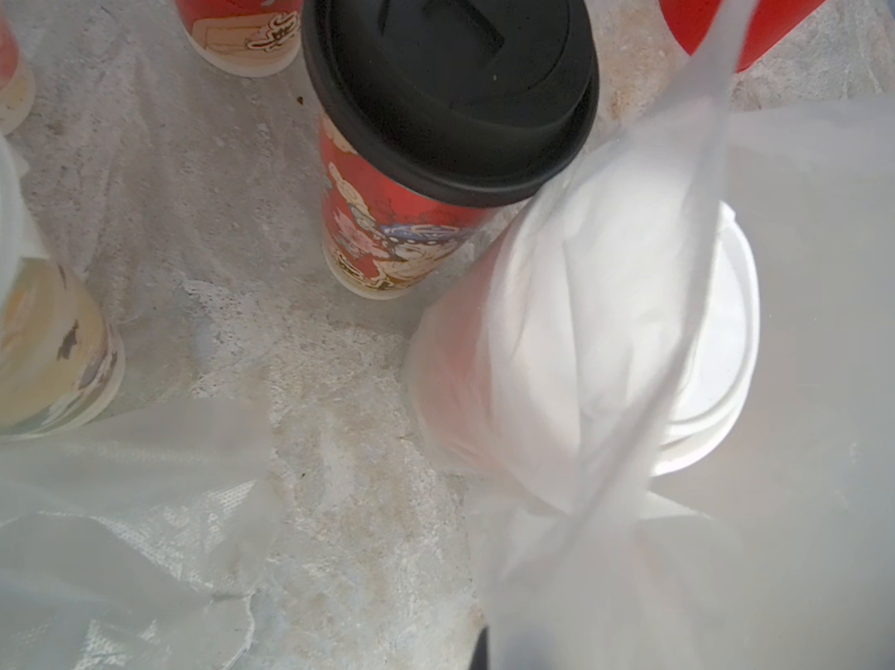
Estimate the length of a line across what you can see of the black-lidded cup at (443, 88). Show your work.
Actual span: about 7.7 cm
Opposite edges: (320, 101), (597, 72)
Span in pixels = sqrt((597 - 320)^2 + (101 - 72)^2) = 279 px
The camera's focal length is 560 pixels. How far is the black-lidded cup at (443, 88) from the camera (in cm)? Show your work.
Depth = focal length * actual span / span in pixels = 560 * 7.7 / 279 = 15.5 cm
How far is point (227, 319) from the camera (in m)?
0.276
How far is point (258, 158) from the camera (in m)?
0.295
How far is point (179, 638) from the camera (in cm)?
24.7
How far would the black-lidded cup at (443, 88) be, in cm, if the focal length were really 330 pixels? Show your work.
Depth = focal length * actual span / span in pixels = 330 * 7.7 / 279 = 9.1 cm
